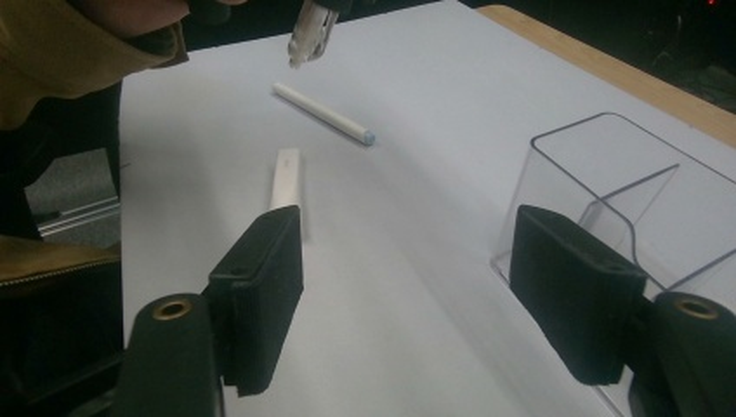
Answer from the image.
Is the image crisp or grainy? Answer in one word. Grainy
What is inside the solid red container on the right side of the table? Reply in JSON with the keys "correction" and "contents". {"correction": "The container on the right is clear and see-through, not solid red.", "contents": "No loose items are visible in it, only a clear divider."}
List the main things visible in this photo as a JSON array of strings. ["black gripper jaws", "white stick with a blue end", "flat white bar-shaped object", "clear divided container", "white table surface", "tan sleeve", "metal-tipped tool at the top"]
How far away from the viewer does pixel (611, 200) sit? Roughly 172 mm.
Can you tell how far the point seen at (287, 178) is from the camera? Roughly 292 mm.
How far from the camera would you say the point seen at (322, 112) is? Roughly 371 mm.
